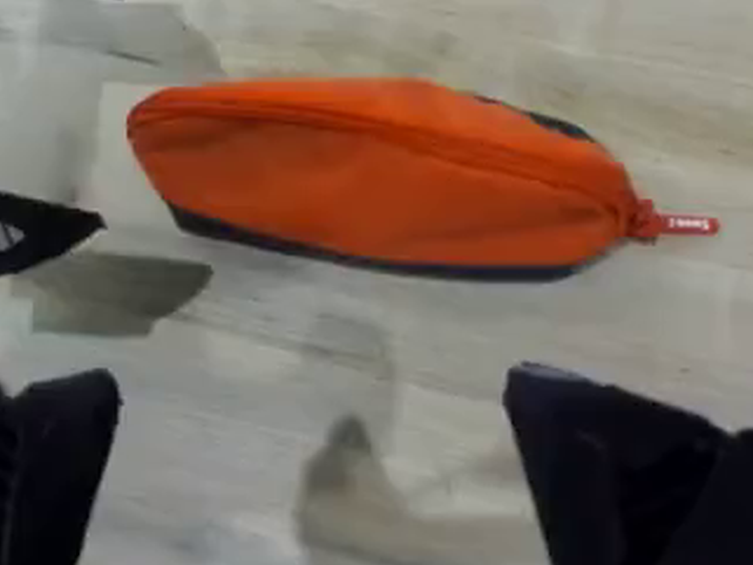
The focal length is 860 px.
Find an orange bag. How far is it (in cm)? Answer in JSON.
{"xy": [392, 174], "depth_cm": 35.9}
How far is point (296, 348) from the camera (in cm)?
43.6
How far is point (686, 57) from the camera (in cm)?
42.9
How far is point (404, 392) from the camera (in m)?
0.426
